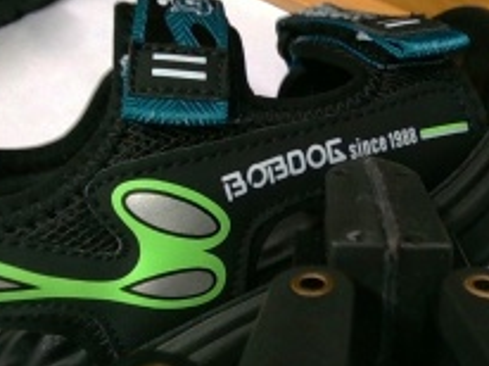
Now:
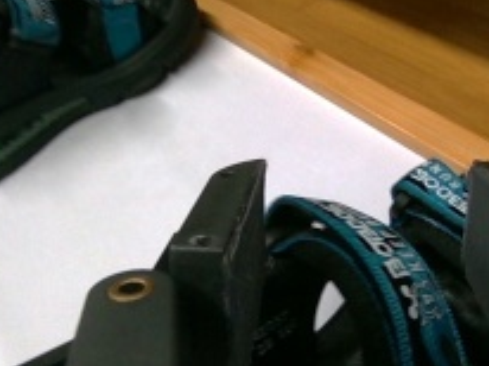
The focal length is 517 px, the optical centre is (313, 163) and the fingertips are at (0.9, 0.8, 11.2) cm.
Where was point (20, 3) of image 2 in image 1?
out of view
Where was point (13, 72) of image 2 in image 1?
out of view
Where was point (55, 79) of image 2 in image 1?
out of view
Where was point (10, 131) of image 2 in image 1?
out of view
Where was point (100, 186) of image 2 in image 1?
[4, 108]
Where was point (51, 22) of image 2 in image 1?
out of view
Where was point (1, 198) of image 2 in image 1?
out of view
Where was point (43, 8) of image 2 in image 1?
out of view
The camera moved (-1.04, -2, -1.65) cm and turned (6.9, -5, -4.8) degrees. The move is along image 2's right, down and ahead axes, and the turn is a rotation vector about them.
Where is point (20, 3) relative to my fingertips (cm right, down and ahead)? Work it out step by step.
In image 1: out of view, so can't triangulate
Depth ≈ 25.9 cm
Right of the camera = (x − centre x) × depth / focal length = (20 − 313) × 25.9 / 517 = -14.7 cm
Down from the camera = (y − centre y) × depth / focal length = (3 − 163) × 25.9 / 517 = -8.0 cm
Offset = (right, down, depth) − fingertips = (-14.7, -8.0, 25.9) − (0.9, 0.8, 11.2) = (-15.6, -8.8, 14.7) cm
Would the fingertips close on that exact spot? no
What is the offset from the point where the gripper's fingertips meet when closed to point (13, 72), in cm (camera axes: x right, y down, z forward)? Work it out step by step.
In image 1: out of view, so can't triangulate
Depth ≈ 26.9 cm
Right of the camera ≈ -15.8 cm
Down from the camera ≈ -4.8 cm
Offset = (right, down, depth) − fingertips = (-15.8, -4.8, 26.9) − (0.9, 0.8, 11.2) = (-16.7, -5.6, 15.7) cm
Would the fingertips close on that exact spot? no
